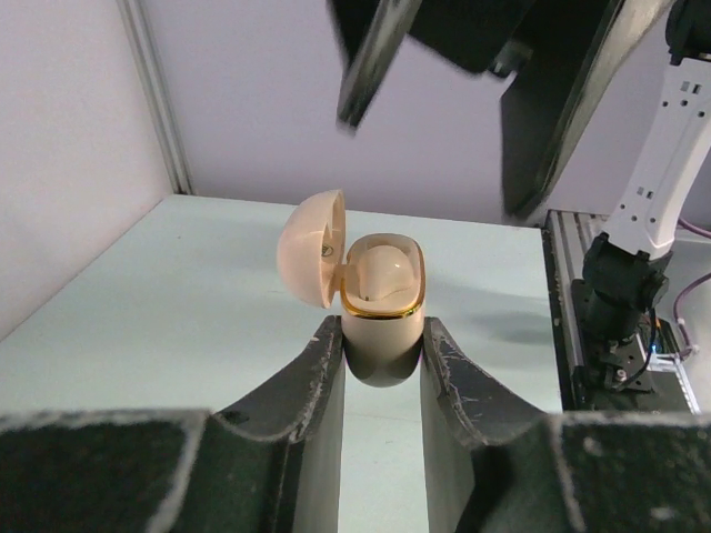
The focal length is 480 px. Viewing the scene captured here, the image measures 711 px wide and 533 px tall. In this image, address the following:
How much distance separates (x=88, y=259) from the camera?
78.7cm

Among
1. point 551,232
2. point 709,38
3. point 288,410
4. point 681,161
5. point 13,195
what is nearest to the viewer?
point 288,410

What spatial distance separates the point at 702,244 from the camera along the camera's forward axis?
75.5 cm

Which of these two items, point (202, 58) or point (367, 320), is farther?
point (202, 58)

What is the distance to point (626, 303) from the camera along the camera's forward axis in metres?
0.537

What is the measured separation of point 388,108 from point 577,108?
743 mm

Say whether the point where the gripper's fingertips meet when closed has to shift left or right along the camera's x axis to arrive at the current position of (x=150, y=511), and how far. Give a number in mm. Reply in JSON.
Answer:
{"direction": "left", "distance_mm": 24}

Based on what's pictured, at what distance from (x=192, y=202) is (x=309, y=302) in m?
0.869

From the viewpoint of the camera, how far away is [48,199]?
0.706 meters

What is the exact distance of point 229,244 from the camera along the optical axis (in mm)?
810

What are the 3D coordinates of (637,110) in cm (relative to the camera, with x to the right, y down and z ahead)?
(44.7, -24.8, 72.1)

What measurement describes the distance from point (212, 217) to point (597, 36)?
837 millimetres

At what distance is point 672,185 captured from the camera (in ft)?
1.468

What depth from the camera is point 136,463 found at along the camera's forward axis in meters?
0.035

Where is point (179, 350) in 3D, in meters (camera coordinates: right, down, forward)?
(-0.221, 0.106, 0.621)

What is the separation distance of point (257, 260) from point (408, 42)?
0.418 metres

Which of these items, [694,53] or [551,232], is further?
[551,232]

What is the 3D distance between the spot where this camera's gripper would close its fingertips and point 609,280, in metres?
0.468

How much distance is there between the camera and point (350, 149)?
88.2cm

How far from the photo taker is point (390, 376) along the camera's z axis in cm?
9.6

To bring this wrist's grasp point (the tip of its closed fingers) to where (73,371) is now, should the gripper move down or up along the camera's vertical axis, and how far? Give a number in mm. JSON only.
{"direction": "down", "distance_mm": 108}

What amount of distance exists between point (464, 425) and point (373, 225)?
30.54 inches

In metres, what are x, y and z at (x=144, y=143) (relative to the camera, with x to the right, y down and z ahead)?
(-0.379, -0.223, 0.895)

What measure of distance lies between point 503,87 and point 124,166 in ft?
2.133

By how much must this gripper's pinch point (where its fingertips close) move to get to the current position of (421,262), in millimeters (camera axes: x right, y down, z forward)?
(8, -20, -20)

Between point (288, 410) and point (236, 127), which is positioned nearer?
point (288, 410)

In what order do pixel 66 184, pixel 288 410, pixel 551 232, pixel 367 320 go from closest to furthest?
pixel 288 410, pixel 367 320, pixel 66 184, pixel 551 232
